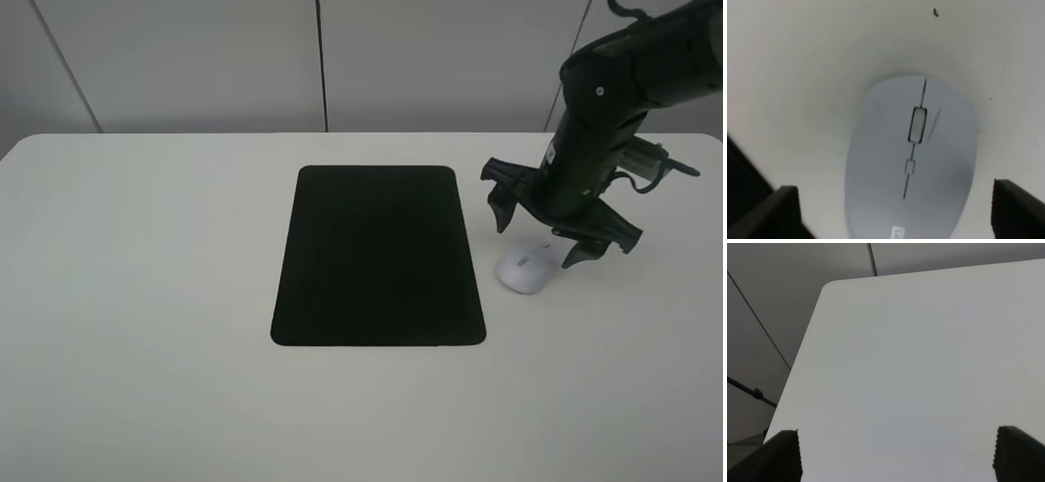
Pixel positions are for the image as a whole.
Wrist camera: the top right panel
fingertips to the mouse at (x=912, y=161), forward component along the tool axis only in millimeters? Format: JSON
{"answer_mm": 38}
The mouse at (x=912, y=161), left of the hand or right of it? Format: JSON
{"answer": "right"}
